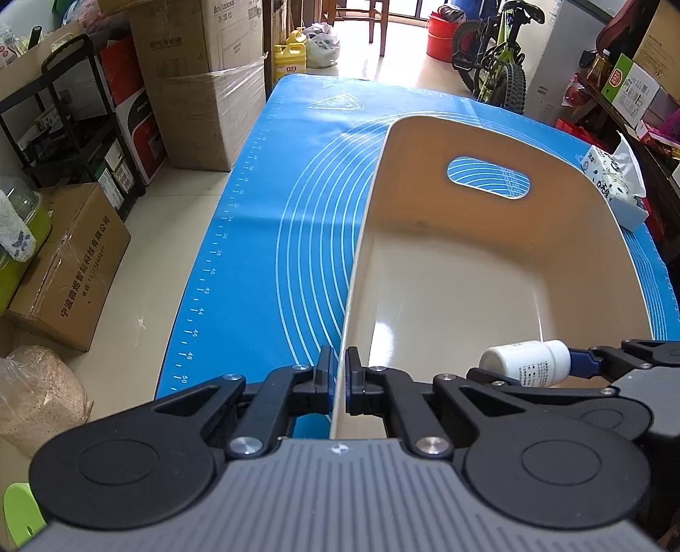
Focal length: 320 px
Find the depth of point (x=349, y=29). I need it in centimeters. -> Somewhere near 191.0 centimeters.
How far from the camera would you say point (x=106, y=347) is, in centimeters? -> It's about 64.7 centimeters away.
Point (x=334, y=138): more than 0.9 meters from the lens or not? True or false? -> False
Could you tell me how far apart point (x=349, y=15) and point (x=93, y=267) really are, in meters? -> 2.289 meters
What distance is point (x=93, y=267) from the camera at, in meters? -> Close to 0.646 meters.
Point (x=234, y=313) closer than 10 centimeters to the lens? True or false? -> False
